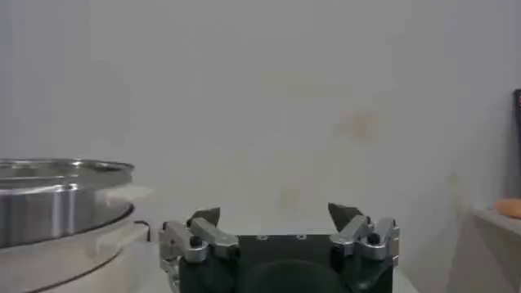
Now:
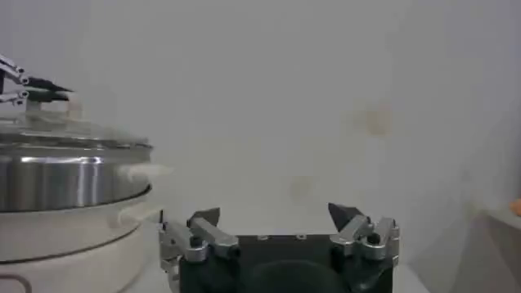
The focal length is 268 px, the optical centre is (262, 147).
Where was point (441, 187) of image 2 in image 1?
[428, 190]
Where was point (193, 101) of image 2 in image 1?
[176, 114]
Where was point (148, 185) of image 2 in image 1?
[129, 208]
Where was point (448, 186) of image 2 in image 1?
[435, 188]
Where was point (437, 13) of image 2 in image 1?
[415, 18]
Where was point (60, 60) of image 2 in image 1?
[36, 79]
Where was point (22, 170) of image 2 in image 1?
out of view
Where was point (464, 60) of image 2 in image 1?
[444, 63]
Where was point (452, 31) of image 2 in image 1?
[430, 35]
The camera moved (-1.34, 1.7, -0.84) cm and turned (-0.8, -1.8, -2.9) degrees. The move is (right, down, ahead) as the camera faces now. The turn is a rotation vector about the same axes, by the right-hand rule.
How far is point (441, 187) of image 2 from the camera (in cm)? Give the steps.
In image 1: (428, 190)
Lens distortion: small
With the camera's turn undone = (428, 190) rotated by (0.8, 1.8, 2.9) degrees = (437, 196)
Shift in y = 196 − 187 = 9 px, too small to triangulate
Estimated depth ≈ 58.7 cm
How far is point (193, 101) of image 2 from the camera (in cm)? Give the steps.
In image 1: (176, 114)
Lens distortion: small
With the camera's turn undone = (176, 114) rotated by (0.8, 1.8, 2.9) degrees = (187, 106)
Shift in x = 187 − 193 = -6 px, too small to triangulate
Estimated depth ≈ 69.1 cm
